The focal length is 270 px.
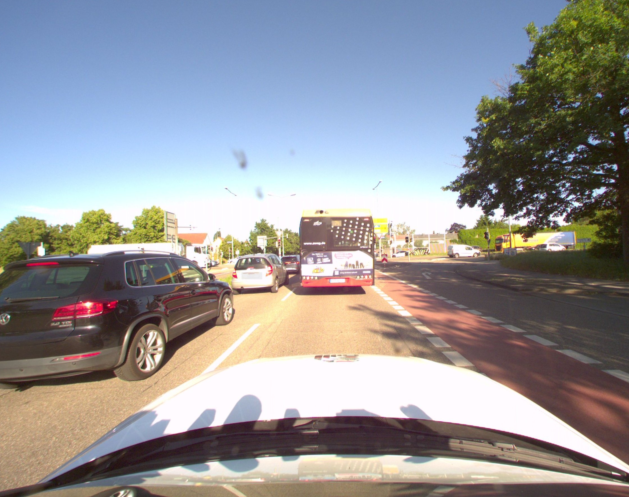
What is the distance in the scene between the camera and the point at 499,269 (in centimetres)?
1656

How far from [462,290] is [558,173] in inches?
257

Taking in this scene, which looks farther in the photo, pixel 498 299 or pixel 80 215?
pixel 80 215

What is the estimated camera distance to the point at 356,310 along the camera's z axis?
23.4 feet

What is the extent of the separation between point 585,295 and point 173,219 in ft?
121

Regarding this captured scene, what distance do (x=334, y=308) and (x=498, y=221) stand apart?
245ft

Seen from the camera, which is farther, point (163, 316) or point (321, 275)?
point (321, 275)

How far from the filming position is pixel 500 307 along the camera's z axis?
22.7 ft

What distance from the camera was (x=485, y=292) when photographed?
931 centimetres

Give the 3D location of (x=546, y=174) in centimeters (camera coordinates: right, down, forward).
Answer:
(1008, -314, 1109)

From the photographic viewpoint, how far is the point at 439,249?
62.9 meters

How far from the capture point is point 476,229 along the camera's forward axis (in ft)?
206

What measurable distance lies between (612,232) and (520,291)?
11.6 metres

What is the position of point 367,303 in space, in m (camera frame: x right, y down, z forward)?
(1.62, 1.64, 8.02)

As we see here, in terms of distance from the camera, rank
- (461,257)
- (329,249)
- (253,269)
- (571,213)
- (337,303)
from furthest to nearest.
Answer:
(461,257) → (571,213) → (253,269) → (329,249) → (337,303)

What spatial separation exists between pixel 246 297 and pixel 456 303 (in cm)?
696

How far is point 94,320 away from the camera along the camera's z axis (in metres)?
3.16

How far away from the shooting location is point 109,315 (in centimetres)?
329

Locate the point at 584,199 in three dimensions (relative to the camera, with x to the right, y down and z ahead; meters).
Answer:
(14.62, -2.63, 13.66)

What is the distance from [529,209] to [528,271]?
461 cm

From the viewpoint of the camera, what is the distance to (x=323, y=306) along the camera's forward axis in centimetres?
770

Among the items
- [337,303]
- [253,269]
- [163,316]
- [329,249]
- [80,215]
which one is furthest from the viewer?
[80,215]

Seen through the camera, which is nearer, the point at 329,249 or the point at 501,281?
the point at 329,249
